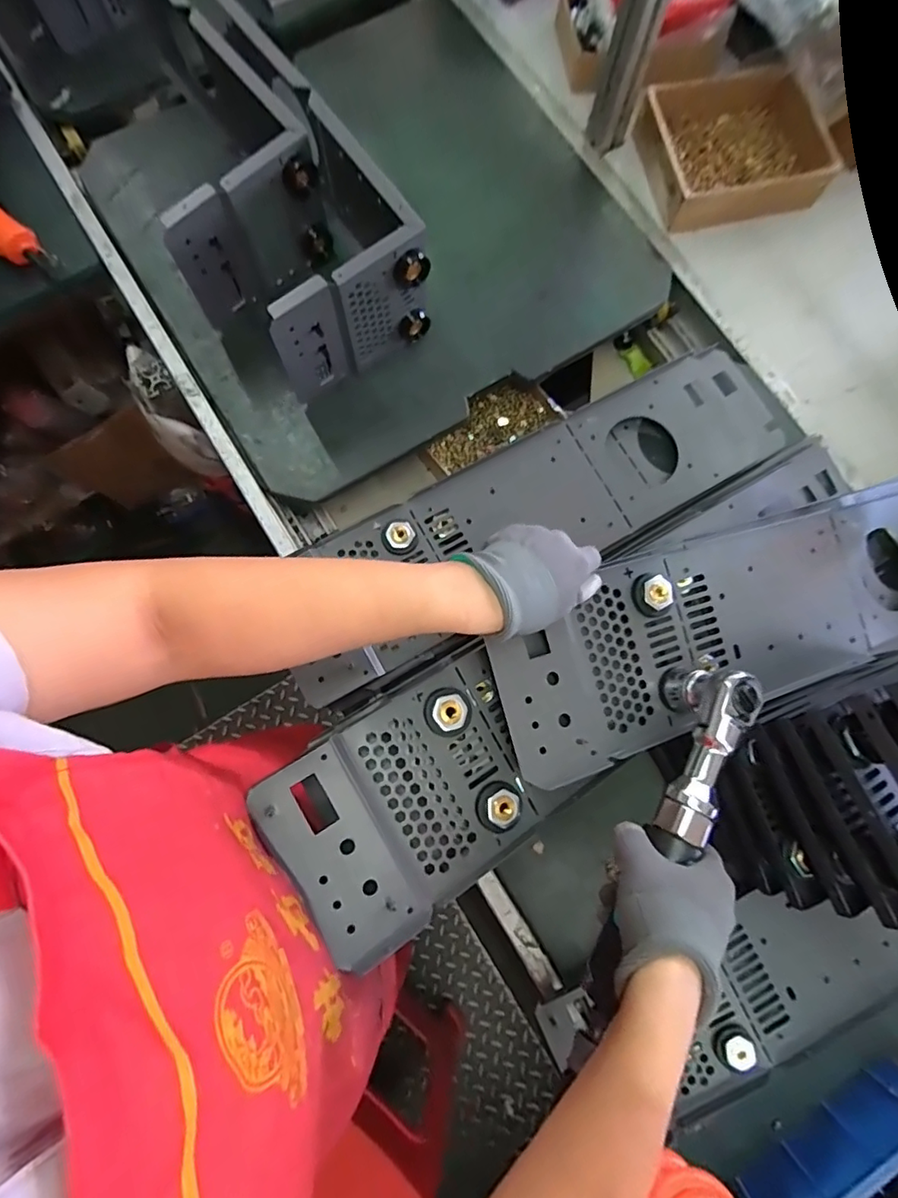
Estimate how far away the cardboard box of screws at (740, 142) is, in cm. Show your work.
Edges: (642, 165), (827, 128)
Real span ≈ 25.3 cm
Apparent span = √((827 - 642)² + (165 - 128)²) = 189 px
Focal length ≈ 540 px
Depth = focal length · real span / apparent span = 540 · 25.3 / 189 = 72.3 cm
